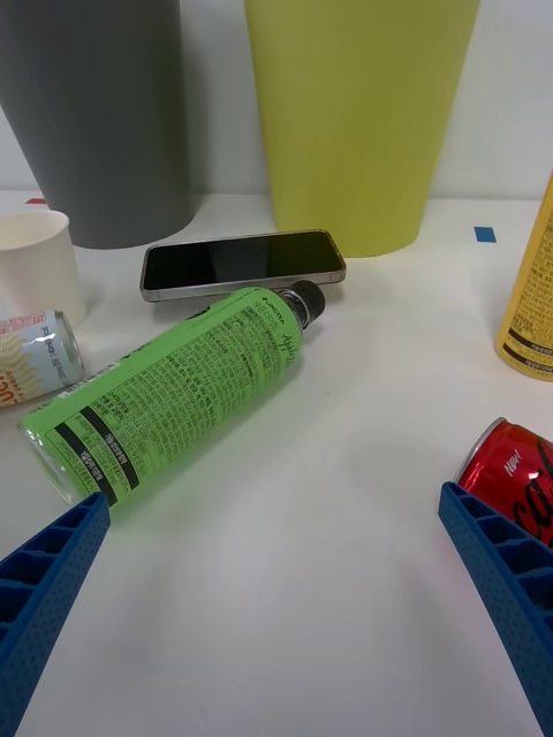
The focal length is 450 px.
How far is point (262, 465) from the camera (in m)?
0.259
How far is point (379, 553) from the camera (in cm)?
21.6
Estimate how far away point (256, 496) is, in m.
0.243
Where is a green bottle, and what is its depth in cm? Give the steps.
Position in the image: (174, 393)
Opposite edges: (156, 338), (214, 432)
Apparent size = sqrt((214 - 156)^2 + (432 - 338)^2) = 110 px
True size: about 6.1 cm
Distance from the camera = focal length * true size / apparent size = 450 * 6.1 / 110 = 25.0 cm
